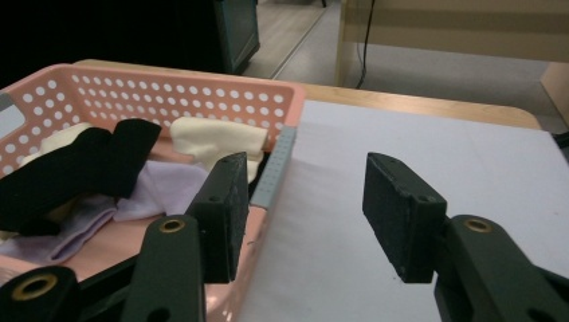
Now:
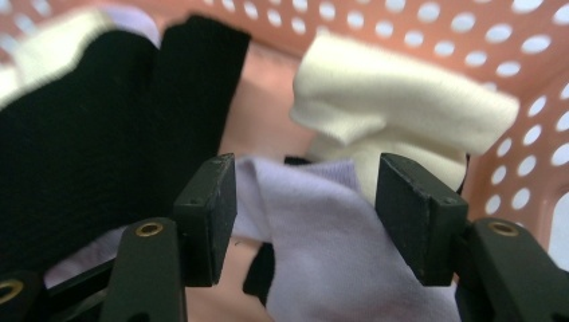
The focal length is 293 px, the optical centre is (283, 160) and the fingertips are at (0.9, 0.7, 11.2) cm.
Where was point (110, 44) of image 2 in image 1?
[91, 131]
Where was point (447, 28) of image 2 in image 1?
[235, 111]
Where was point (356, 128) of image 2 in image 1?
[201, 149]
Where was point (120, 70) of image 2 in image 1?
[94, 140]
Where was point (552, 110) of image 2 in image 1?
[283, 134]
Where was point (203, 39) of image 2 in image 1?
[134, 125]
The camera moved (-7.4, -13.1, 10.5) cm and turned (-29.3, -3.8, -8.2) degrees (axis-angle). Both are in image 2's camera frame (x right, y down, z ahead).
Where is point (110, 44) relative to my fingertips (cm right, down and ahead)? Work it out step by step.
In image 1: (91, 131)
Lens distortion: small
Without the rotation = (91, 131) rotated by (29.3, 3.8, 8.2) degrees = (96, -73)
Disparity in y = -73 - 44 = -117 px
Pixels from centre = -73 - 160 = -233 px
Depth = (focal length * move down - pixels from centre * move ahead) / disparity = (293 * (-13.1) - (-233) * 10.5) / (-117) = (-3838.3 - (-2446.5)) / (-117) = -1391.8 / (-117) = 11.9 cm
Right of the camera = (x - centre x) * depth / focal length = (110 - 283) * 11.9 / 293 = -7.0 cm
Down from the camera = (y - centre y) * depth / focal length = (44 - 160) * 11.9 / 293 = -4.7 cm
Offset = (right, down, depth) - fingertips = (-7.0, -4.7, 11.9) - (0.9, 0.7, 11.2) = (-7.9, -5.4, 0.7) cm
Between the fingers? no
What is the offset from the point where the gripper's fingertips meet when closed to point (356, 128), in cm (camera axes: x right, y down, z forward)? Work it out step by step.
In image 1: (201, 149)
Lens distortion: small
Without the rotation = (201, 149) rotated by (29.3, 3.8, 8.2) degrees = (224, -30)
Disparity in y = -30 - 128 = -158 px
Pixels from centre = -30 - 160 = -190 px
Depth = (focal length * move down - pixels from centre * move ahead) / disparity = (293 * (-13.1) - (-190) * 10.5) / (-158) = (-3838.3 - (-1995)) / (-158) = -1843.3 / (-158) = 11.7 cm
Right of the camera = (x - centre x) * depth / focal length = (356 - 283) * 11.7 / 293 = 2.9 cm
Down from the camera = (y - centre y) * depth / focal length = (128 - 160) * 11.7 / 293 = -1.3 cm
Offset = (right, down, depth) - fingertips = (2.9, -1.3, 11.7) - (0.9, 0.7, 11.2) = (2.0, -2.0, 0.5) cm
Between the fingers? maybe
